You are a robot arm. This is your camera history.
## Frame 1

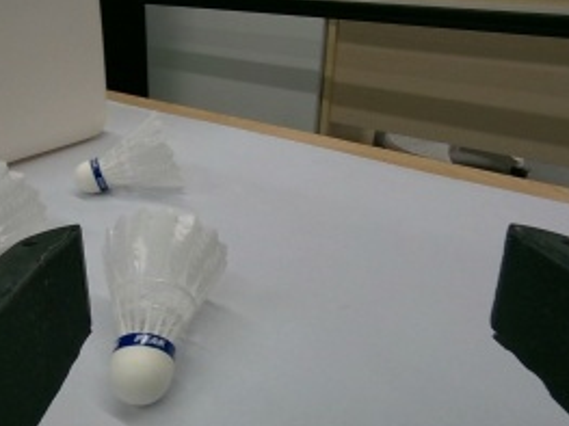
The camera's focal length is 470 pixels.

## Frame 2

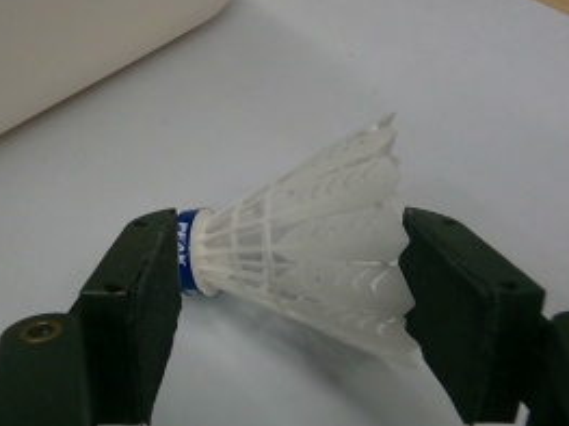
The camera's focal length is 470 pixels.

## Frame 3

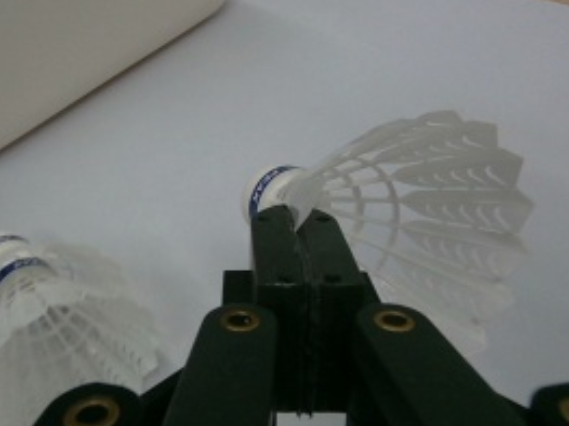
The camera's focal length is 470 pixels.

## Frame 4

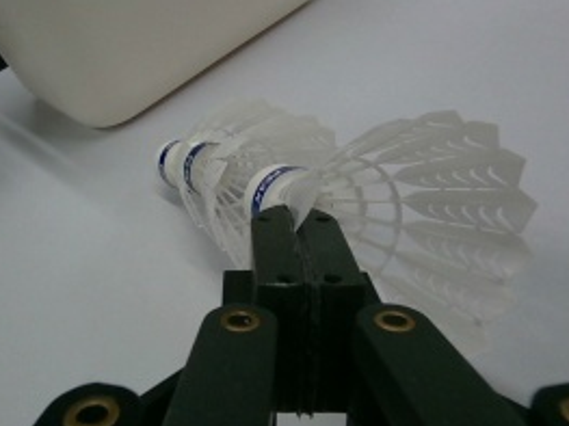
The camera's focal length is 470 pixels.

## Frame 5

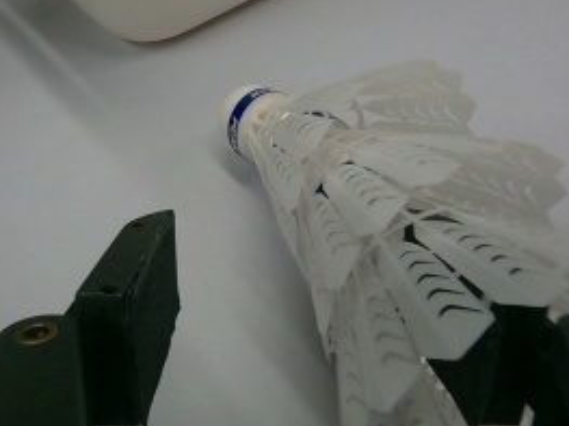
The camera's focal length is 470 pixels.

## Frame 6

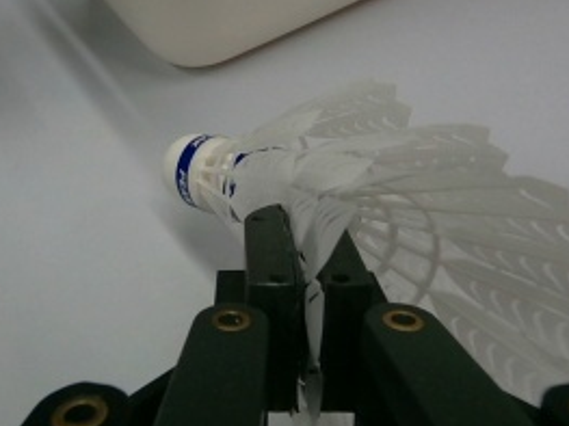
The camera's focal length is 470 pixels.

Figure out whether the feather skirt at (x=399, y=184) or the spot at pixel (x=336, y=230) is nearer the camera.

the spot at pixel (x=336, y=230)

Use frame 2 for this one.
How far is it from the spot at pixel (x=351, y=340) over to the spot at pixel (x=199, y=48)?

0.5 feet

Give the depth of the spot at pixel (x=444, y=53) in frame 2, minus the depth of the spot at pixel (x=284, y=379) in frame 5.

0.3 feet

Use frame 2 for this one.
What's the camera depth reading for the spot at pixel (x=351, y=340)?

0.3 feet

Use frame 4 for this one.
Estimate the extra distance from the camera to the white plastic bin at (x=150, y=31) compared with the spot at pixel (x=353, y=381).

0.7 feet

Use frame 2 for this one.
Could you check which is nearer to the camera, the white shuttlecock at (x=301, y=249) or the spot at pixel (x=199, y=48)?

the white shuttlecock at (x=301, y=249)

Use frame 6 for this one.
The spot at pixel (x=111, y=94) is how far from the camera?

0.8 feet

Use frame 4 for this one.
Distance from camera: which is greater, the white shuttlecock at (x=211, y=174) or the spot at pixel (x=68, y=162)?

the spot at pixel (x=68, y=162)

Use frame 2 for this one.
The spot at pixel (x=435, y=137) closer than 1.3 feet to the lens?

yes

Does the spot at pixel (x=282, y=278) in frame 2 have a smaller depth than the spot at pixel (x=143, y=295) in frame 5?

no

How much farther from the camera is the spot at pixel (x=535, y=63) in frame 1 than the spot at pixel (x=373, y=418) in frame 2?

3.7 feet

